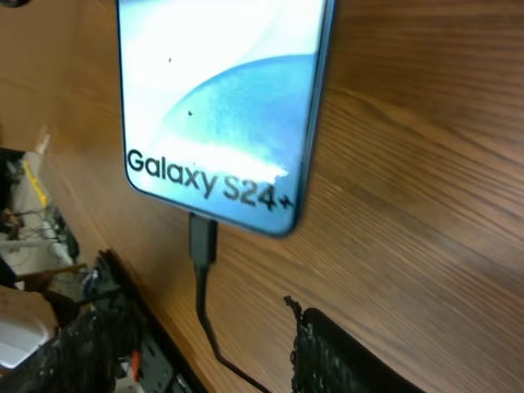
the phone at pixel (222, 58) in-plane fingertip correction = Right by 0 centimeters, up by 6 centimeters
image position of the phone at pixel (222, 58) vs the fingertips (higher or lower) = Higher
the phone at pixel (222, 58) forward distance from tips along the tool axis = 4 centimeters
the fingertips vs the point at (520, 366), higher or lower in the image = Higher
